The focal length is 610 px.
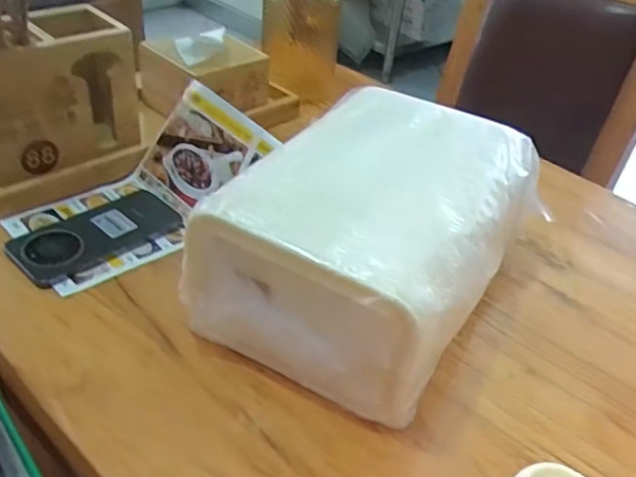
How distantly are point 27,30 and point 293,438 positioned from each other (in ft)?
1.52

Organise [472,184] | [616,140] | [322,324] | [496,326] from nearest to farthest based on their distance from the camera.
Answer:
[322,324] → [472,184] → [496,326] → [616,140]

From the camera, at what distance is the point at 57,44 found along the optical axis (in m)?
0.62

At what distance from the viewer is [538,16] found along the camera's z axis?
47.80 inches

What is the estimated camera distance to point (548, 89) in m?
1.27

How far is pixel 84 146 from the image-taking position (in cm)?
66.5

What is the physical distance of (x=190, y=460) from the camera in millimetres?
430

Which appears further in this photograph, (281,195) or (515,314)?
(515,314)

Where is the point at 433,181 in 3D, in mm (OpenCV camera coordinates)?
(98, -48, 512)

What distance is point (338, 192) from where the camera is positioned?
0.48m

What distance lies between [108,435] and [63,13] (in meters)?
0.46

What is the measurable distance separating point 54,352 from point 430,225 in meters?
0.31

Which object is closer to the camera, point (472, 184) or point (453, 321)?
point (453, 321)

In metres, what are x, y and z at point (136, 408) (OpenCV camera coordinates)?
(-0.133, 0.124, 0.448)

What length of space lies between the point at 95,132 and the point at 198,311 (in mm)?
286

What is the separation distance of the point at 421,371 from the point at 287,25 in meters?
0.59

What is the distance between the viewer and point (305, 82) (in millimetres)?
901

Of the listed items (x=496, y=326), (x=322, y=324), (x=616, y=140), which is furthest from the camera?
(x=616, y=140)

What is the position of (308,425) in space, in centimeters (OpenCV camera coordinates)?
(-0.8, 14.4, 47.0)

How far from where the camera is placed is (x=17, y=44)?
597 mm

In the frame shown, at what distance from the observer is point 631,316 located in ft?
2.03

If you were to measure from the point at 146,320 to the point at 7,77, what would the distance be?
284mm
